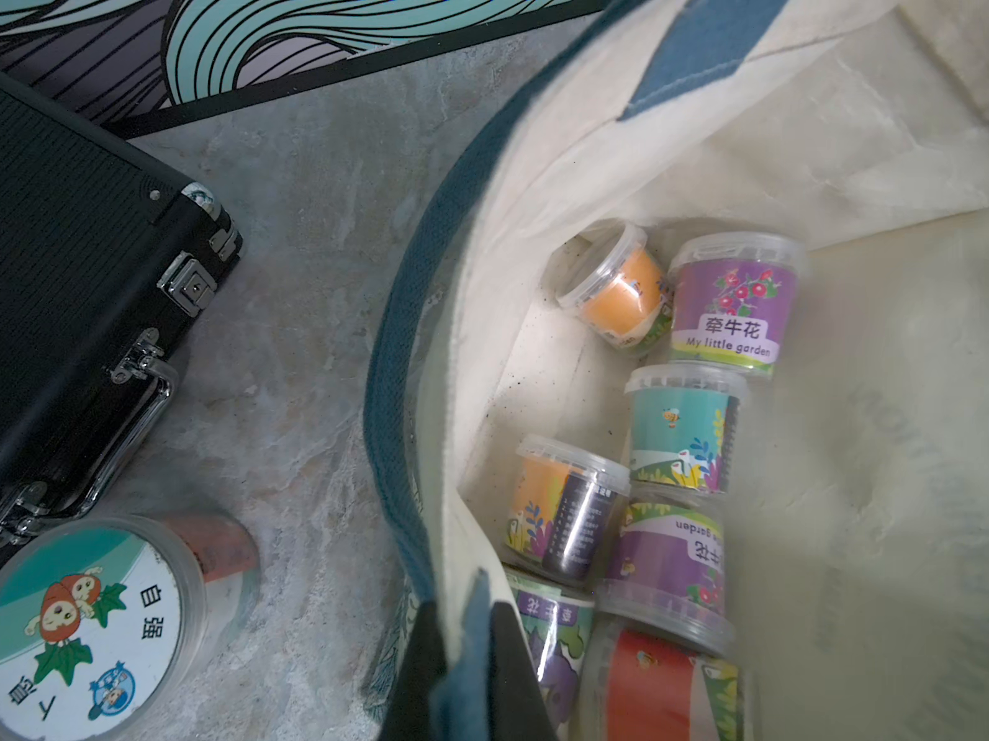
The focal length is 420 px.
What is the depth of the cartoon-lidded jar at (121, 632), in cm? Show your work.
Physical size ≈ 8.1 cm
Endpoints: (42, 536), (169, 691)
Size in pixels = √((169 − 42)² + (691 − 536)²) = 200 px
Distance from the camera = focal length × physical size / size in pixels = 420 × 8.1 / 200 = 17.0 cm
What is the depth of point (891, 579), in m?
0.20
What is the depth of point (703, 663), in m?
0.21
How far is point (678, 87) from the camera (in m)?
0.10
